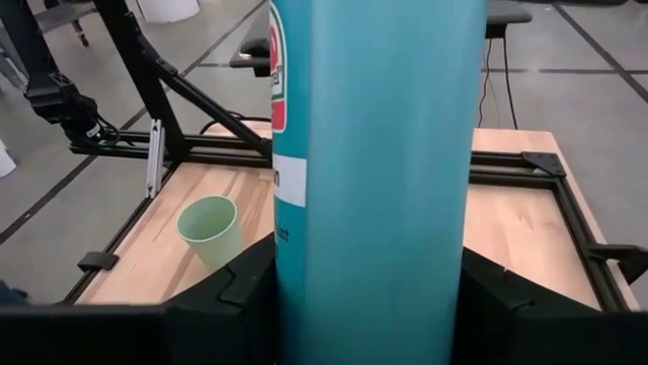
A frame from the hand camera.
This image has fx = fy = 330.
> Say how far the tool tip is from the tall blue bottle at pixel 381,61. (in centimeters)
6 centimeters
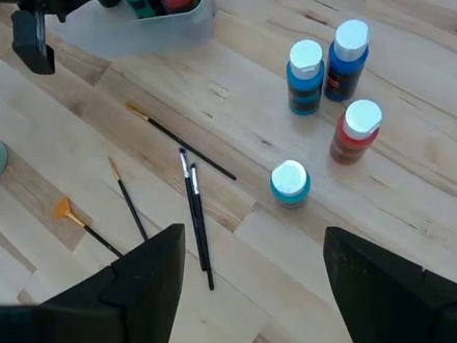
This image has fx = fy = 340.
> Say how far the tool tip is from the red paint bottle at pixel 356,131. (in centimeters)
19 centimeters
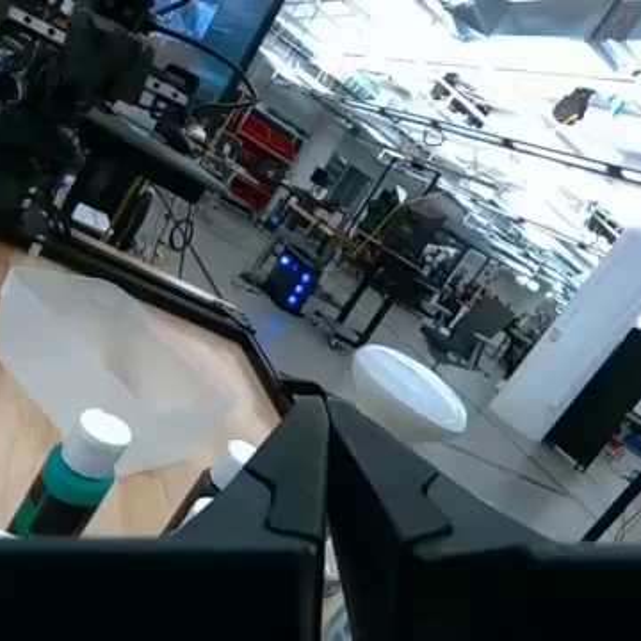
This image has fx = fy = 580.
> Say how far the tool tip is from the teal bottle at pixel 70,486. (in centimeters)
20 centimeters
